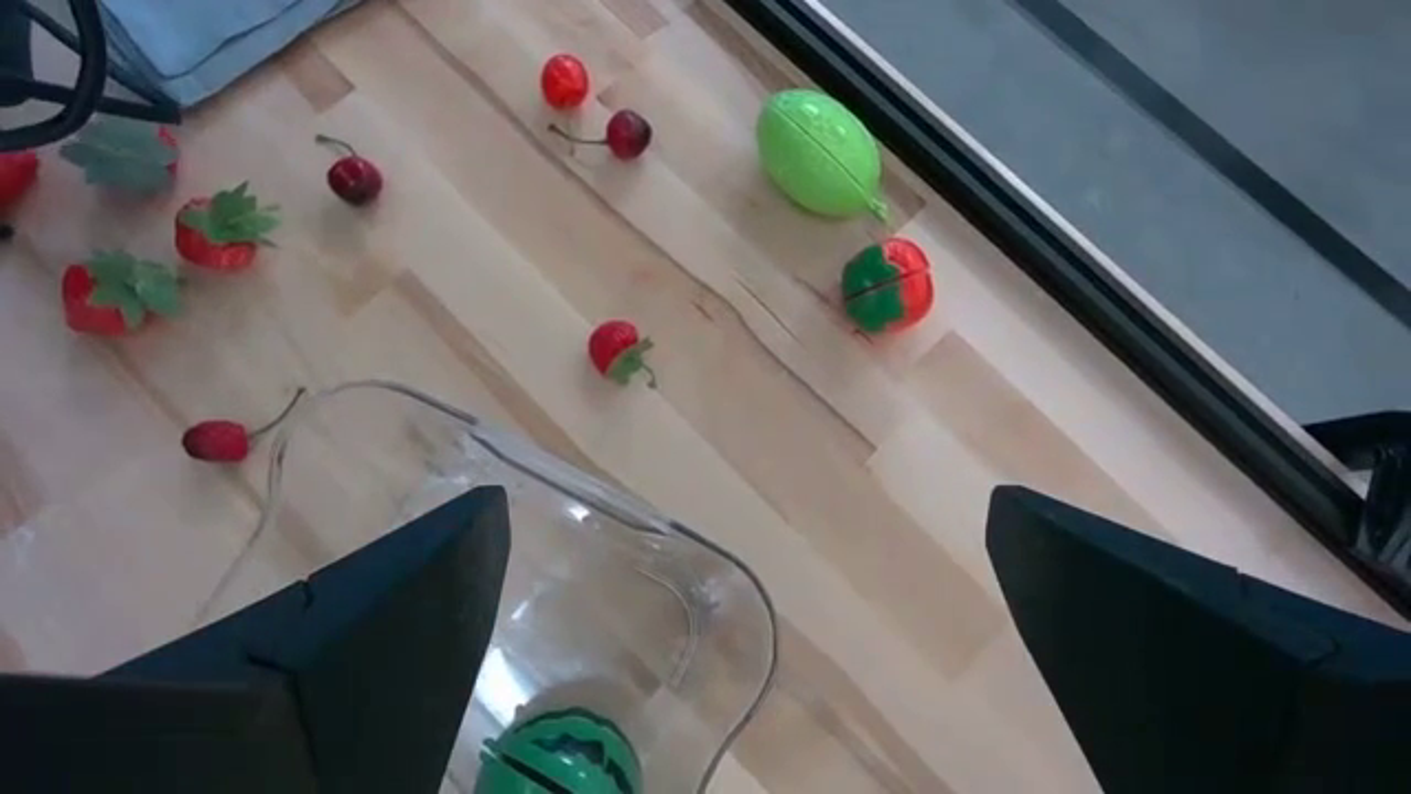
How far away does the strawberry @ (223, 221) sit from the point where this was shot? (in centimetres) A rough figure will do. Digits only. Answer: 31
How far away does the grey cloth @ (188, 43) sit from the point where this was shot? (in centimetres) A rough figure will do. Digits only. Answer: 35
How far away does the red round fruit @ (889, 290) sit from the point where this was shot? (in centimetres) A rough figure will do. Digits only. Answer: 32
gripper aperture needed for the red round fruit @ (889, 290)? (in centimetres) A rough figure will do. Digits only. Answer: 4
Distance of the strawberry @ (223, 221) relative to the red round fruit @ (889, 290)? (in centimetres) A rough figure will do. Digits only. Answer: 30
